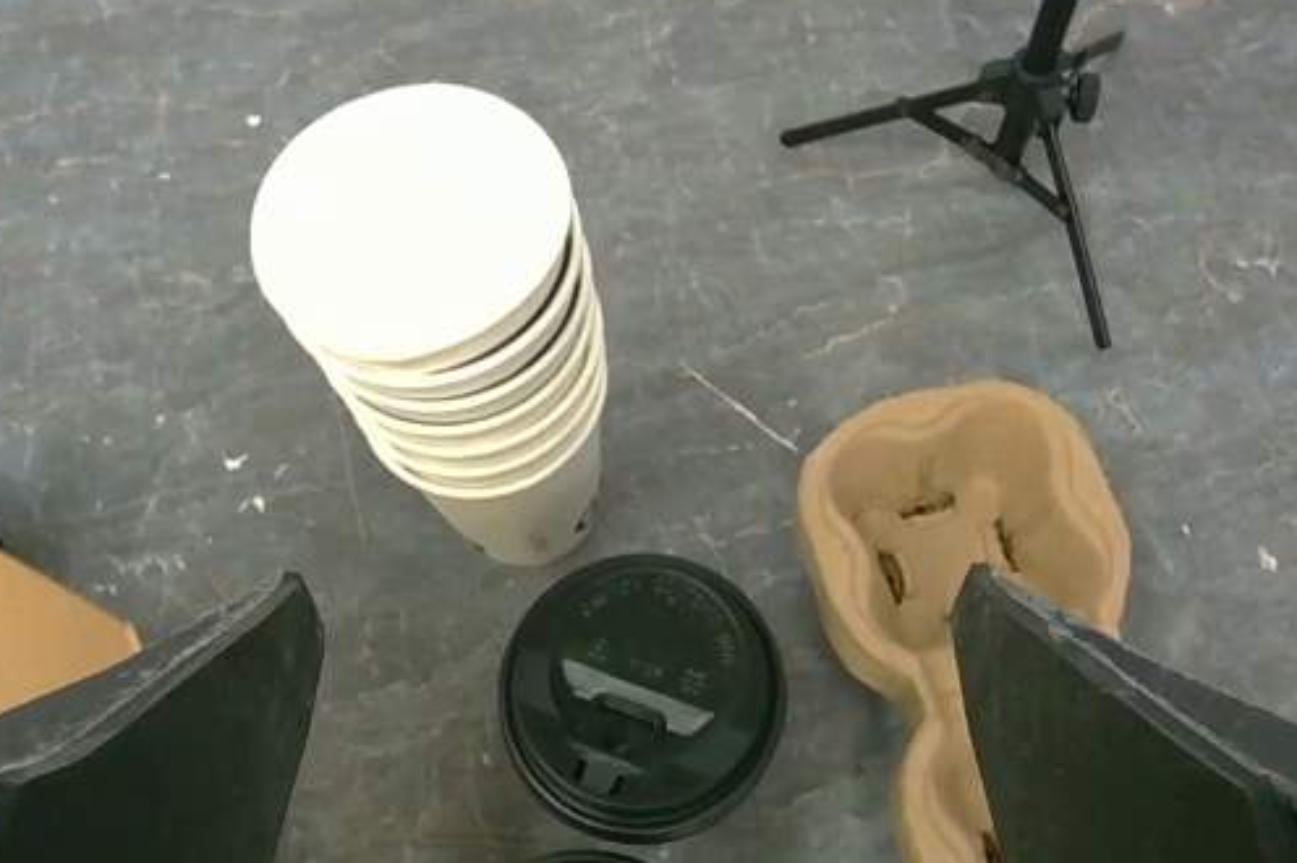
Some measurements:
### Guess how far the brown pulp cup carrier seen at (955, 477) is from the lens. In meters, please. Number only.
0.439

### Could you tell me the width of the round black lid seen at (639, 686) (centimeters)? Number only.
8.6

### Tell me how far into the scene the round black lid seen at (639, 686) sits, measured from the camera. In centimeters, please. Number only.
34.7

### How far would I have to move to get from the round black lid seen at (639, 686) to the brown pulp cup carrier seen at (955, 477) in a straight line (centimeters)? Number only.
16.6

